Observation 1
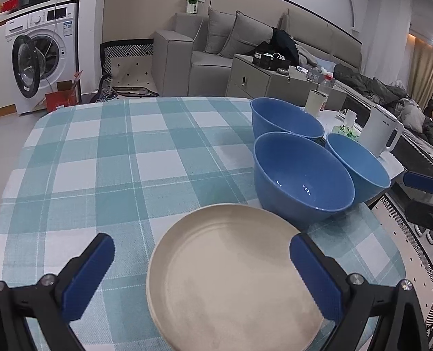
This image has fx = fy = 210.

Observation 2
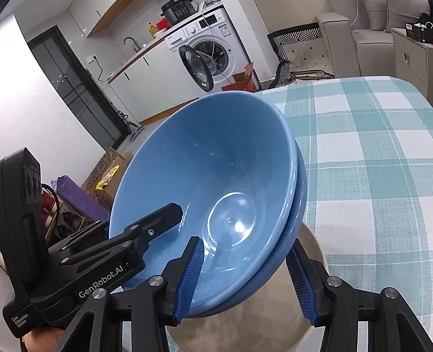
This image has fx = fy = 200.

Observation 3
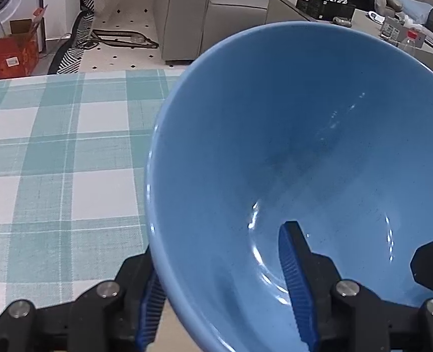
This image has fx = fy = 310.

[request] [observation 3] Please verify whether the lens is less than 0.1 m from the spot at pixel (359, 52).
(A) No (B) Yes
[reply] A
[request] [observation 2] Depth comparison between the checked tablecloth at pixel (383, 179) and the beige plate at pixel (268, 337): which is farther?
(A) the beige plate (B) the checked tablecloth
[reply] B
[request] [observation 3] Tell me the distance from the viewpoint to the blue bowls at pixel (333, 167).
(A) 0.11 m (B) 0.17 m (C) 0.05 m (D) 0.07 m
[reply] B
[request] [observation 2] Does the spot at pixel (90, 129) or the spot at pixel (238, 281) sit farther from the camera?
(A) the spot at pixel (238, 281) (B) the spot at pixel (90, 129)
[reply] B
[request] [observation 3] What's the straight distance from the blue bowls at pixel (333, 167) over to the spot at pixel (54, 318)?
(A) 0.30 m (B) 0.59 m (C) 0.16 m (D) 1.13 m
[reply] C
